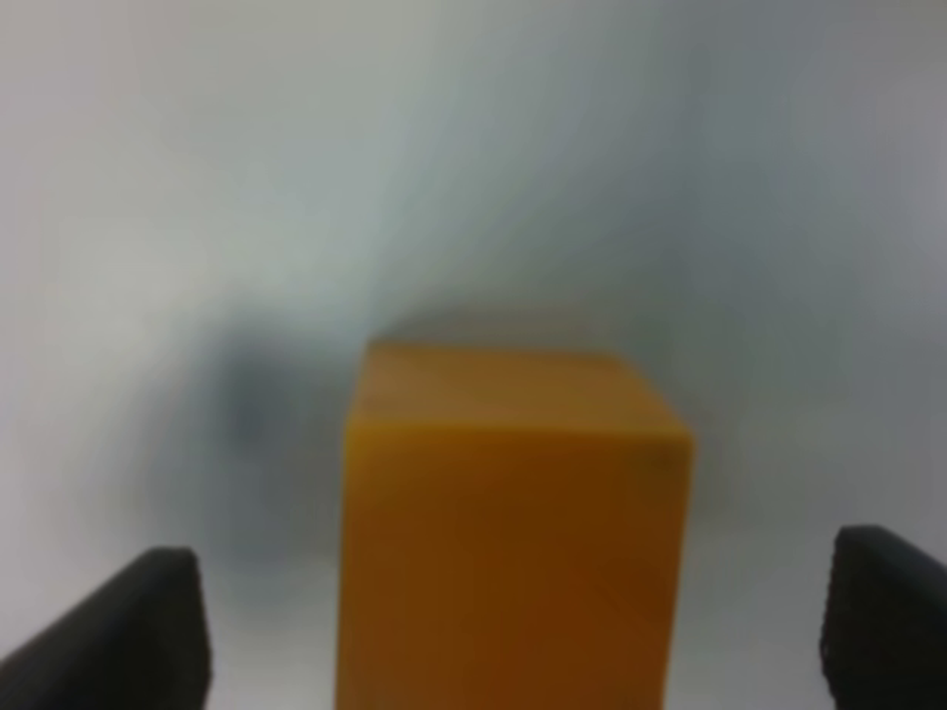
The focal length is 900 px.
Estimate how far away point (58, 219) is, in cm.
13.6
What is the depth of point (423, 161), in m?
0.139
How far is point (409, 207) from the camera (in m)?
0.140
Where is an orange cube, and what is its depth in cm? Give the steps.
Location: (518, 481)
Endpoints: (344, 525), (681, 539)
Apparent size = √((681 − 344)² + (539 − 525)²) = 337 px
Real size ≈ 4.0 cm
Distance from the camera = focal length × real size / apparent size = 900 × 4.0 / 337 = 10.7 cm
